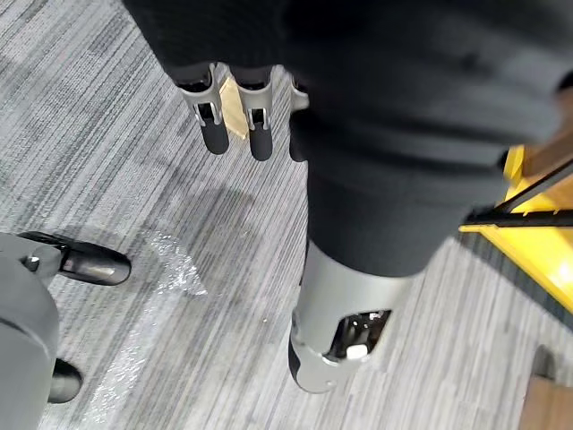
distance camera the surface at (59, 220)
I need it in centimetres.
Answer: Seen from the camera, the surface at (59, 220) lies at a depth of 53.3 centimetres.
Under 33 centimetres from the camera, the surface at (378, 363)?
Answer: nope
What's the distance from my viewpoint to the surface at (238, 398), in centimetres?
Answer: Along the camera's viewing axis, the surface at (238, 398) is 61.6 centimetres out.
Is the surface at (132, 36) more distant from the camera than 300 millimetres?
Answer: yep
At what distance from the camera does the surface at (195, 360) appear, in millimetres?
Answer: The estimated depth of the surface at (195, 360) from the camera is 587 millimetres.
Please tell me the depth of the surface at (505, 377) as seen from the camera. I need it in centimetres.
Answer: The distance from the camera to the surface at (505, 377) is 92.0 centimetres.
